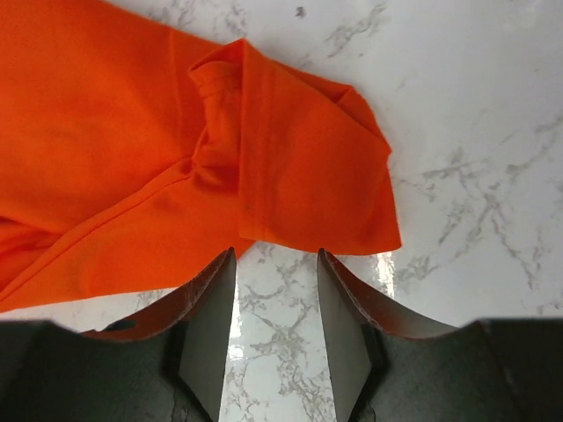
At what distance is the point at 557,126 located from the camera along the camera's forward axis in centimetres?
17.7

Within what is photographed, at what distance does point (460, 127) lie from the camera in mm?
185

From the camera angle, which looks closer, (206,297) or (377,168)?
(206,297)

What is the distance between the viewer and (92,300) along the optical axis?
0.772 feet

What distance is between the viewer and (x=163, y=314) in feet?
0.269

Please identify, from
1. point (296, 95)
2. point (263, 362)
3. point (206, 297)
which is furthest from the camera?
point (263, 362)

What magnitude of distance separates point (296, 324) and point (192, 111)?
0.456ft

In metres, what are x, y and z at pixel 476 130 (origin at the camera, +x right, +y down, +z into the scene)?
(0.106, -0.044, 0.184)

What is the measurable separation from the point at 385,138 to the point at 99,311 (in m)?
0.216

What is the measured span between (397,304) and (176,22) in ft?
0.678

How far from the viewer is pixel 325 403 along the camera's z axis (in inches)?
8.33

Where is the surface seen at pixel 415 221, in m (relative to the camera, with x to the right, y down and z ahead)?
(0.077, 0.006, 0.193)

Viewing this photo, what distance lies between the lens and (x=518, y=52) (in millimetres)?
177

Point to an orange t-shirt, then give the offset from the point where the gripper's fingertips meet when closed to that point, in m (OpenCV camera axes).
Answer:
(132,132), offset (-0.078, -0.064, 0.036)

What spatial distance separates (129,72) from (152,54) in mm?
16

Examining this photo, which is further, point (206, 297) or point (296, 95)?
point (296, 95)

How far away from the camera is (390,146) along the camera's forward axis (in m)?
0.193

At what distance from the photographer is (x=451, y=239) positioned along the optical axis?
0.191 meters
